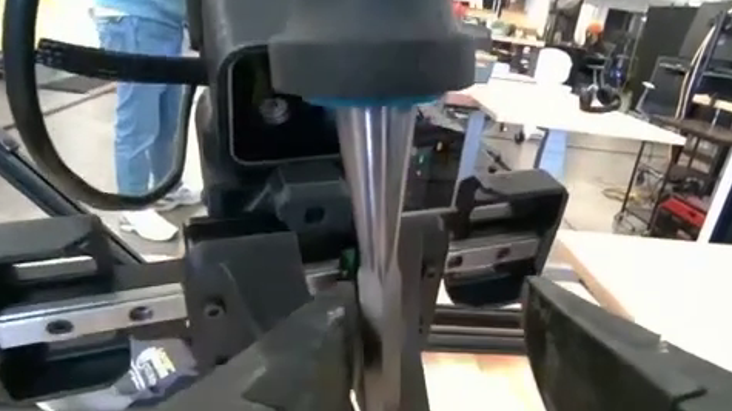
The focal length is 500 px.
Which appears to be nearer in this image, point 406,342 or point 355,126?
point 355,126

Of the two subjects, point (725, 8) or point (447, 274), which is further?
point (725, 8)

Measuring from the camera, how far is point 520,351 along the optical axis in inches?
23.10

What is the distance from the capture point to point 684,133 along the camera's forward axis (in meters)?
2.997

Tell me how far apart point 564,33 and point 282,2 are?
17.794 ft

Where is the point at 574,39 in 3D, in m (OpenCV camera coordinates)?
(2.072, -1.656, 4.898)

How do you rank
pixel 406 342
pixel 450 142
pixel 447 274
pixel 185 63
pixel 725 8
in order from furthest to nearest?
pixel 725 8 → pixel 450 142 → pixel 447 274 → pixel 185 63 → pixel 406 342

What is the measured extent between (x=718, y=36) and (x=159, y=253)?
386.4cm

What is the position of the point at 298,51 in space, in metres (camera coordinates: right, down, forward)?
(-0.011, -0.025, 0.084)

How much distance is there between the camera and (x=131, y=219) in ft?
7.461

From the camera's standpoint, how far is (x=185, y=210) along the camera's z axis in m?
2.762

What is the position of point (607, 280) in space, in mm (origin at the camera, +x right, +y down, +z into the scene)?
(400, 124, 801)

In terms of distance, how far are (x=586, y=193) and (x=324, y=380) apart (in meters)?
3.769

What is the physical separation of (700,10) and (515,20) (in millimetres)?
1752

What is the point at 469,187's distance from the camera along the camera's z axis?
17.2 cm

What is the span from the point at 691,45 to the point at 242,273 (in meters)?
4.455

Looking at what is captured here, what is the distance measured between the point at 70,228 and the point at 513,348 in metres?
0.547

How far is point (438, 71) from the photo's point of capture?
82 mm

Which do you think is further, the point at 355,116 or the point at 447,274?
the point at 447,274

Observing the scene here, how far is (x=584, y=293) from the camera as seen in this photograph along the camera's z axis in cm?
75.2

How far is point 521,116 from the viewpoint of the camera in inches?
72.31

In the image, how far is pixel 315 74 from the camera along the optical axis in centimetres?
8.3

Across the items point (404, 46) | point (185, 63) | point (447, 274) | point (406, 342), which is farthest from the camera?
point (447, 274)
